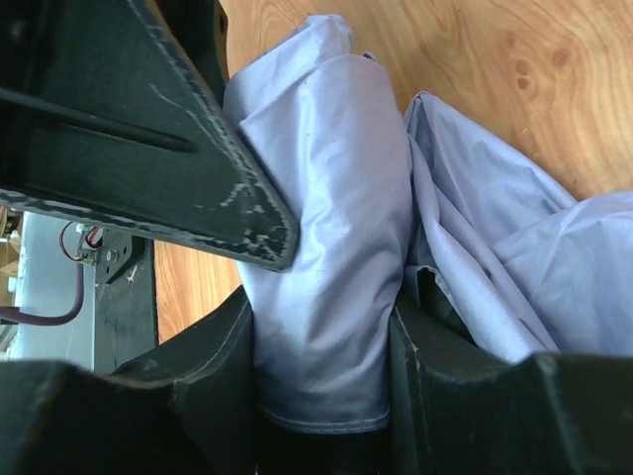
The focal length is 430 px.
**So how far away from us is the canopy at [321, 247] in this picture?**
roughly 100 millimetres

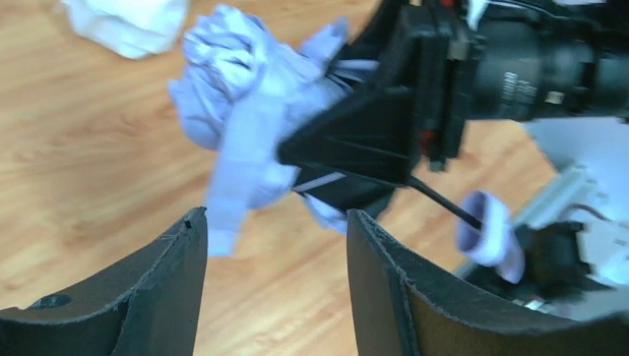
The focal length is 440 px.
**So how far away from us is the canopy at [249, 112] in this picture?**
roughly 230 millimetres

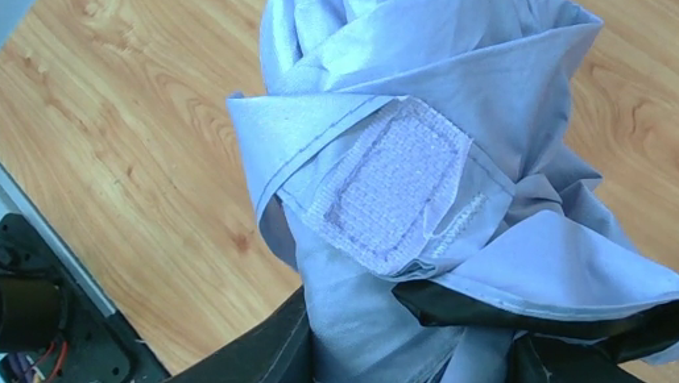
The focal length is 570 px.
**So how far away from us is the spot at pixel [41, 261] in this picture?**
roughly 515 millimetres

